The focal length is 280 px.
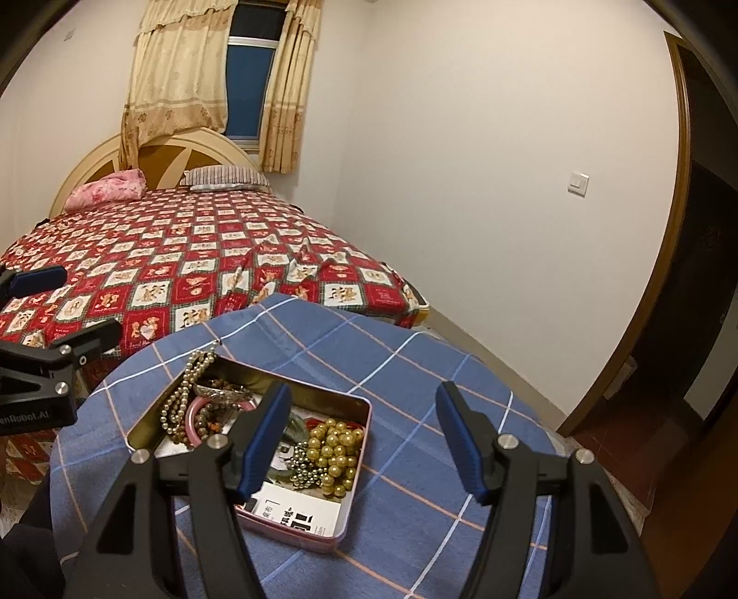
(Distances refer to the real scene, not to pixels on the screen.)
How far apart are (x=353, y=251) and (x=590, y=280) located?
0.992m

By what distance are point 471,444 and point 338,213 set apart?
2.634m

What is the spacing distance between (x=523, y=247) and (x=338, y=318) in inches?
43.66

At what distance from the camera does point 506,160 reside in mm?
1106

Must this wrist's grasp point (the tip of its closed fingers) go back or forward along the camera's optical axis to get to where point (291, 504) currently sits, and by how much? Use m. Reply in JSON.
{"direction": "forward", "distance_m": 0.074}

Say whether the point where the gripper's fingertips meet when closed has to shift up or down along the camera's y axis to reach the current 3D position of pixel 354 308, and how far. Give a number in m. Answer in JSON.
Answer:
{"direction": "up", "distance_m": 0.047}

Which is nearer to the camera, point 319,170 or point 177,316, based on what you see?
point 177,316

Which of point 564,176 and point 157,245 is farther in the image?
point 564,176

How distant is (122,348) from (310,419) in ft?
1.108

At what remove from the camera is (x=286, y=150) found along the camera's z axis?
6.512 ft

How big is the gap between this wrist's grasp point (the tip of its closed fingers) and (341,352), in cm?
27.5

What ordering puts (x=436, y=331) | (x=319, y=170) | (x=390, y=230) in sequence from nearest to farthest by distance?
(x=436, y=331) < (x=390, y=230) < (x=319, y=170)

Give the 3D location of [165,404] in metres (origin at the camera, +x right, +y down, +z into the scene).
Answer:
(-0.197, 0.091, 0.226)

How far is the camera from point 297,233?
920mm

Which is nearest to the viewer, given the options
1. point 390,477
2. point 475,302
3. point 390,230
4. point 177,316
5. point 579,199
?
point 390,477

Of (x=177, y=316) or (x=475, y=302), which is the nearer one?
(x=177, y=316)

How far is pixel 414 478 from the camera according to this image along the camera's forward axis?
0.247 m

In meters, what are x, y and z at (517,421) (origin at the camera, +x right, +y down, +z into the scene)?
(0.212, 0.145, 0.320)

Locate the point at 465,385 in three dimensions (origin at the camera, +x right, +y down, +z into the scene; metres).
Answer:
(0.150, 0.103, 0.376)

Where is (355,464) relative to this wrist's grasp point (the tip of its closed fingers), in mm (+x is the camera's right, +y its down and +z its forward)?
(-5, 99, 99)

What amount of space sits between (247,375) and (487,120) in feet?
5.198

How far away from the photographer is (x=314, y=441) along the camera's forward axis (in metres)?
0.233

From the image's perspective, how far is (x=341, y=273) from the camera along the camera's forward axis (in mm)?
639

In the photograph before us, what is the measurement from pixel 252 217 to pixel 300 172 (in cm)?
148.8

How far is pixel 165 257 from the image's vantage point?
57.4 cm

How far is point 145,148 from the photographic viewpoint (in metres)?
1.366

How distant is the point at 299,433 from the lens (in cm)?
25.4
